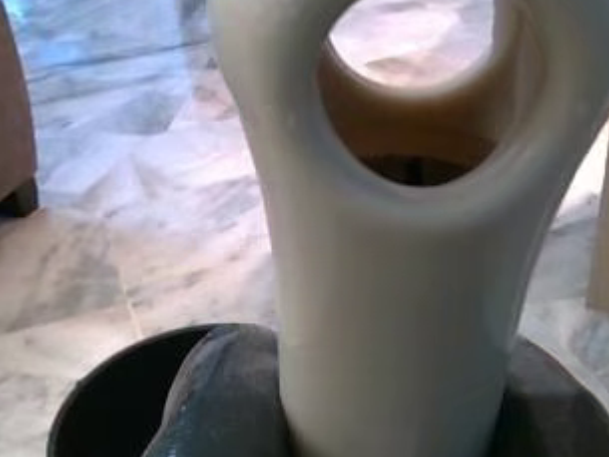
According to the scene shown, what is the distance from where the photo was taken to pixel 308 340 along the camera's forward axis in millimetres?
67

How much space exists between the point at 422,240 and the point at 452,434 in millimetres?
20

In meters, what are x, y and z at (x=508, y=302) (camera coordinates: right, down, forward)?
(0.017, 0.006, 0.066)

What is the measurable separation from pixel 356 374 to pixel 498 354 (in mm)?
13

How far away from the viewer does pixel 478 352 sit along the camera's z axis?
2.59 inches

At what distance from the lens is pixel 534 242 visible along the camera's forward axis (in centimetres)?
6.6

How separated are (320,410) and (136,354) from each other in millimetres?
868

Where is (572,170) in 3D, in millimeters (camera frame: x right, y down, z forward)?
(22, -5, 66)

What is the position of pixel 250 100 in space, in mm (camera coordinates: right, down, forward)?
(-4, -10, 64)

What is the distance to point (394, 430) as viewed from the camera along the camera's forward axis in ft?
0.222

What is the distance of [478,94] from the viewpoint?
0.073 meters

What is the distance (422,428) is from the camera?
6.8 cm

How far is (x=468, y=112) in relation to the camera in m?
0.073

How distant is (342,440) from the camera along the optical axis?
0.229 feet

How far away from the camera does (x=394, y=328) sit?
0.063 metres
